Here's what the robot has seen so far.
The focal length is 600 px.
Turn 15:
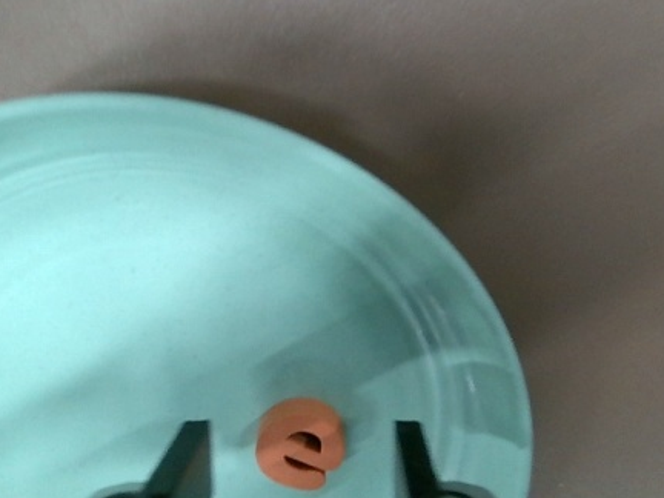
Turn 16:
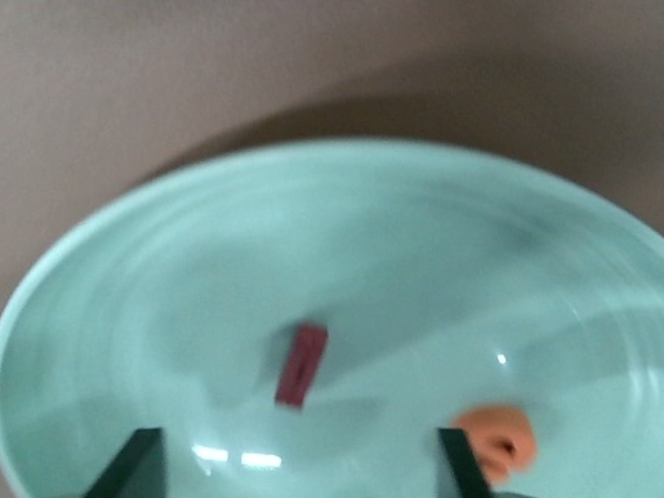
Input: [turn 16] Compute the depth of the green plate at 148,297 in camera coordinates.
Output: 15.1 centimetres
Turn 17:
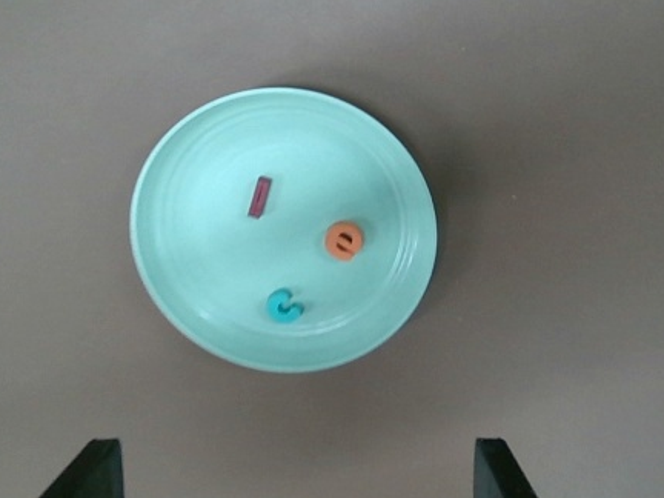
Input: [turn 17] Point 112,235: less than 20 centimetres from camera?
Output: no
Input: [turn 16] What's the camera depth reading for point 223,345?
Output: 16.1 centimetres
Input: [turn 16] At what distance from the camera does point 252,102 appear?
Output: 13.0 centimetres
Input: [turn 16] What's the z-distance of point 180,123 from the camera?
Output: 13.4 centimetres
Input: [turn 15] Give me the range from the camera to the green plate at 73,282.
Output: 14.7 centimetres
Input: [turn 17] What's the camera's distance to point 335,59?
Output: 36.4 centimetres
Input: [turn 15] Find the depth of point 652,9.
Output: 14.1 centimetres
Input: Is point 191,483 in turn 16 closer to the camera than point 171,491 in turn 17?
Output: yes
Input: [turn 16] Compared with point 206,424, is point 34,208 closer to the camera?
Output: yes
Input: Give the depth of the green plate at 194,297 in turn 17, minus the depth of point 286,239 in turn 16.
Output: 27.4 centimetres
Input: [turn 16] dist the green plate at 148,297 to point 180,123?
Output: 4.6 centimetres
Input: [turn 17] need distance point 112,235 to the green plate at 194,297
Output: 7.1 centimetres
